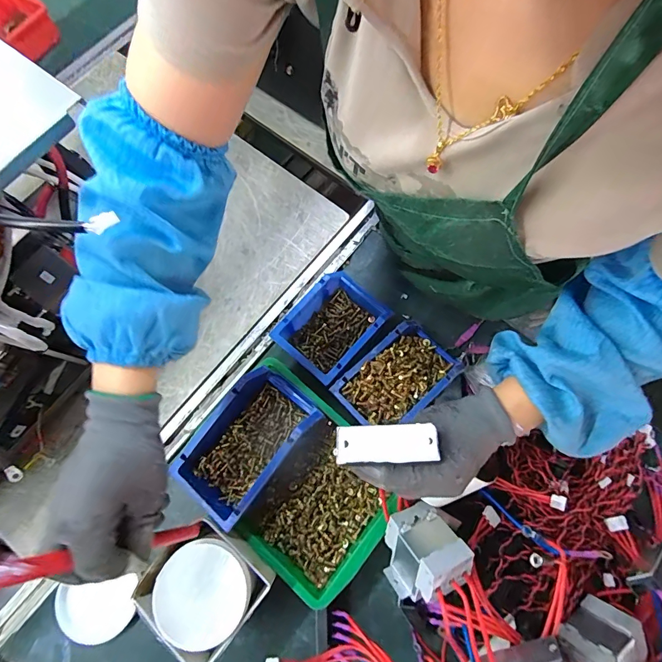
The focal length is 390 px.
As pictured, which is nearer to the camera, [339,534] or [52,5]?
[339,534]

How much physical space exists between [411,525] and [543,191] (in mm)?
360

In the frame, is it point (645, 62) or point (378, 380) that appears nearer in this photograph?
point (645, 62)

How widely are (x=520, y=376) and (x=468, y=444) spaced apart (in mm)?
71

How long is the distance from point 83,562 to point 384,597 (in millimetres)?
388

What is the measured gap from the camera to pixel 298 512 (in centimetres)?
47.7

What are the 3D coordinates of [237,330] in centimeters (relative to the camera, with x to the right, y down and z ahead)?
(-15.0, 0.0, 62.2)

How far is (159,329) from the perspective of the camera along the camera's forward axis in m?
0.302

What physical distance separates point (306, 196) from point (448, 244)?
18.16 inches

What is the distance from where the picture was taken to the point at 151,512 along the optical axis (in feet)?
1.010

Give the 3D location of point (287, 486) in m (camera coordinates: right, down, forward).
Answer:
(-0.055, 0.195, 0.488)

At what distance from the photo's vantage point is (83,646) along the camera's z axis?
477mm

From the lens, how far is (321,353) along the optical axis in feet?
1.882

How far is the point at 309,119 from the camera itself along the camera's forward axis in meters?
0.720

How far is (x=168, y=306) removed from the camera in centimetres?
29.7

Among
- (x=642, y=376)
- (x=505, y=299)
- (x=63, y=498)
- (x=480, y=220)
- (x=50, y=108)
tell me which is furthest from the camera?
(x=50, y=108)

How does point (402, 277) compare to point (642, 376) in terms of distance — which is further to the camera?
point (402, 277)

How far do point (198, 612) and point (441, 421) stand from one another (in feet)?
1.206

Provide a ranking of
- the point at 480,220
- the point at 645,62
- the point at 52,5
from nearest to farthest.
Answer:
the point at 645,62 → the point at 480,220 → the point at 52,5

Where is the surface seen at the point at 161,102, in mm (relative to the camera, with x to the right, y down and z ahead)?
(-111, -150, 255)

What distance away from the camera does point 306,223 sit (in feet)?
2.202

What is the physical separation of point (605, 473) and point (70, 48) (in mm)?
1172

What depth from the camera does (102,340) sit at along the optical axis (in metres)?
0.291
